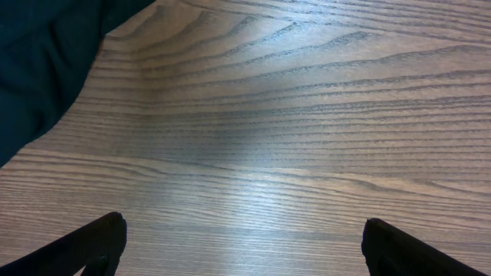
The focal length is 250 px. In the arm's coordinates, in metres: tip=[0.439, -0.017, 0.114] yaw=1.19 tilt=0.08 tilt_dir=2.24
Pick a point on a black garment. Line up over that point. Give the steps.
Black garment: at (54, 30)
Going straight down, the gripper lands at: (239, 124)
Gap right in the image ≈ -0.117 m
Gap up in the image ≈ 0.072 m
Image right, in the arm's axes = (cos(yaw), sin(yaw)) = (cos(1.19), sin(1.19)) = (0.372, 0.928)
Image up, in the arm's axes = (-sin(yaw), cos(yaw)) = (-0.928, 0.372)
Move = gap right × image right + gap up × image up = -0.117 × (0.372, 0.928) + 0.072 × (-0.928, 0.372) = (-0.110, -0.082) m
Target = tip + move = (0.439, -0.017) + (-0.110, -0.082) = (0.329, -0.099) m
Distance to move = √((-0.110)² + (-0.082)²) = 0.137 m
Lined up before the move (within 0.02 m)? 0.137 ≥ 0.02, so no
